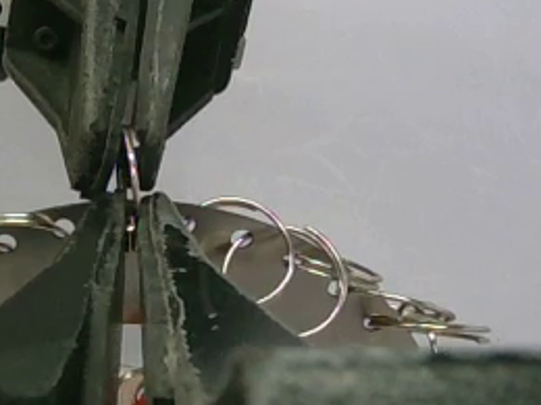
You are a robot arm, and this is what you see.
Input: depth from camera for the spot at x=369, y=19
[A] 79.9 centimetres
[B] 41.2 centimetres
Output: [A] 79.9 centimetres
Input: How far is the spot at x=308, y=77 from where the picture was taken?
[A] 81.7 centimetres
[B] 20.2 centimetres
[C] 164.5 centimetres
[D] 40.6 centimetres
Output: [A] 81.7 centimetres
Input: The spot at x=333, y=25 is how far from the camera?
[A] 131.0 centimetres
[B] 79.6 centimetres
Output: [B] 79.6 centimetres
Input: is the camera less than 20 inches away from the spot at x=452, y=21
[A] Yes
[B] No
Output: [B] No
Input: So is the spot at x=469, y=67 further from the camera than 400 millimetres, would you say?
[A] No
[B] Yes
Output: [B] Yes
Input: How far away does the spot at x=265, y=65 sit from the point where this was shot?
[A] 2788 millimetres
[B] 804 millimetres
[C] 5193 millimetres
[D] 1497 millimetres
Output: [B] 804 millimetres
